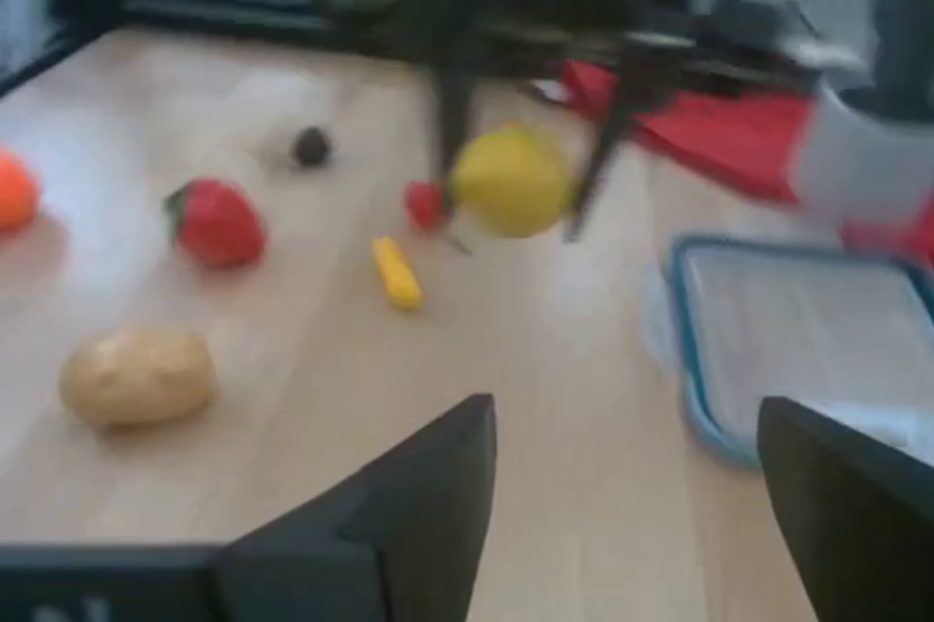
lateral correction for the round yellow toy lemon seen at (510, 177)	left
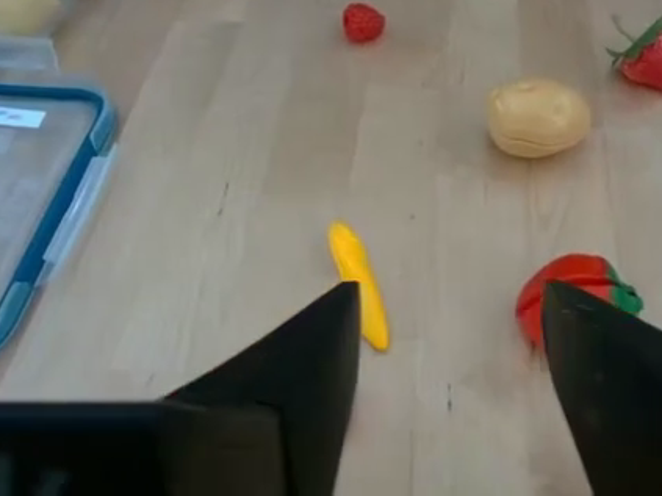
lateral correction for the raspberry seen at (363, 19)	left
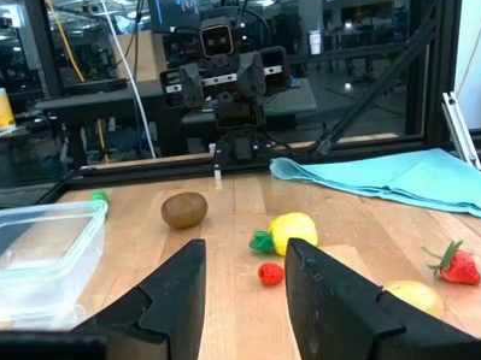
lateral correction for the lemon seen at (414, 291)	right
